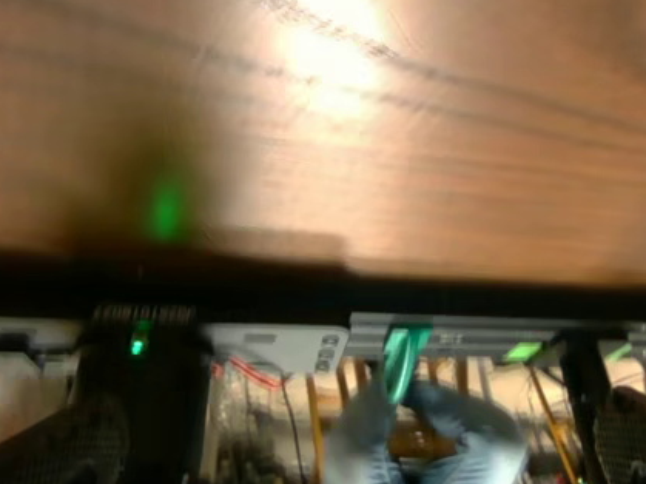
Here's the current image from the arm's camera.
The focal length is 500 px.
Query: From the camera, how far is the point at [281, 236]?
Result: 22.9 centimeters
Query: From the camera, how far is the point at [420, 28]?
Result: 14.2 centimeters
Query: From the camera, how far is the point at [612, 34]?
Result: 14.1 centimeters
Query: From the camera, how far is the point at [415, 259]?
Result: 24.7 centimeters
